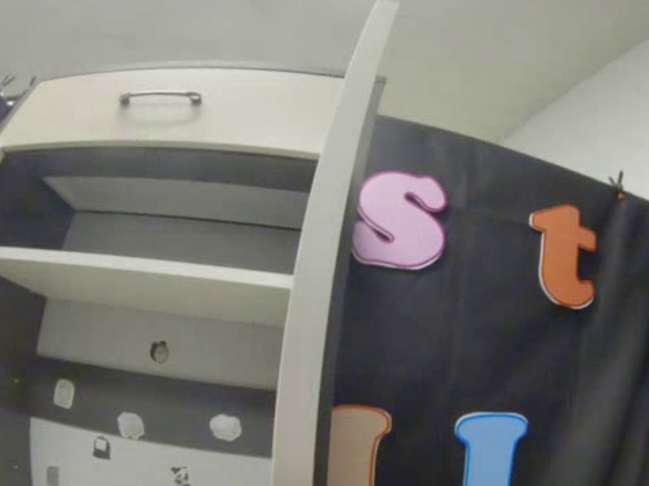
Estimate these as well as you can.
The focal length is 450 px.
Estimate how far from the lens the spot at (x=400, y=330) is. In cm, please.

79.1 cm

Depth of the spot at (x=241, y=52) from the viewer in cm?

170.3 cm

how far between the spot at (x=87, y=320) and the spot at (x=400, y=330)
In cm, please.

58.7 cm

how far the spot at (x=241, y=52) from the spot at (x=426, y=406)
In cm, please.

170.8 cm

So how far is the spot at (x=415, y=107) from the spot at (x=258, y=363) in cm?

162.7 cm

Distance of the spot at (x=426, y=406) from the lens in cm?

72.9 cm

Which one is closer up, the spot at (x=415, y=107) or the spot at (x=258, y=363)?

the spot at (x=258, y=363)

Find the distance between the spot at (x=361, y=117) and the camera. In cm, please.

52.1 cm

